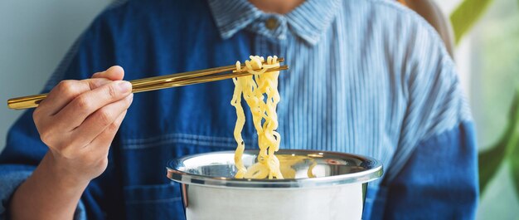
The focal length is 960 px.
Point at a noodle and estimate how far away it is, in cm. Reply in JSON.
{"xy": [259, 115], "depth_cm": 82.6}
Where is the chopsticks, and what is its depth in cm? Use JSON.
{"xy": [159, 83], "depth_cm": 76.3}
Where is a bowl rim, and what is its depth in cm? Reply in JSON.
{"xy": [277, 183], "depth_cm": 67.0}
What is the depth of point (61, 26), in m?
1.10
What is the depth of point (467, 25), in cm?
115.4
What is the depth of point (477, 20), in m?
1.15
